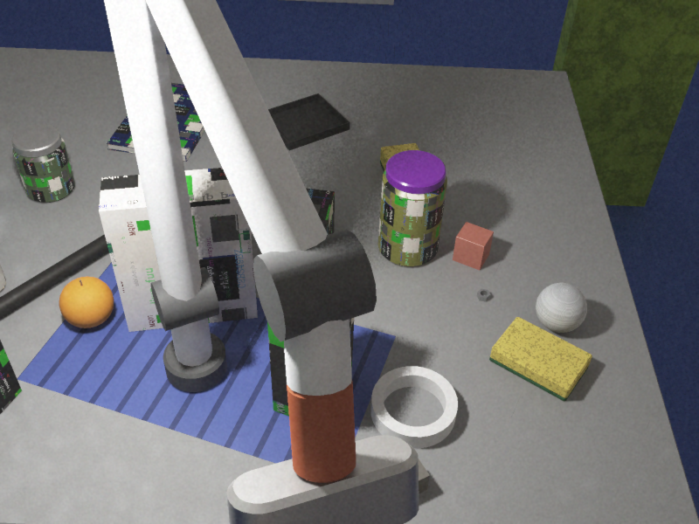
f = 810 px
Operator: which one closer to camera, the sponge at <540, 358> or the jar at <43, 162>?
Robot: The sponge.
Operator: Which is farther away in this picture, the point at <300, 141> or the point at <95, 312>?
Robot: The point at <300, 141>.
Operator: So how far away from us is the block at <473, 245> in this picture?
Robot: 1145 mm.
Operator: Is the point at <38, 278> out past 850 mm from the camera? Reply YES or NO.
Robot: YES.
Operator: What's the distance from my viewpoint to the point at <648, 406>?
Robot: 1004 mm.
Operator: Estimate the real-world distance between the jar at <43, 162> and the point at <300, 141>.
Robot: 412 mm.
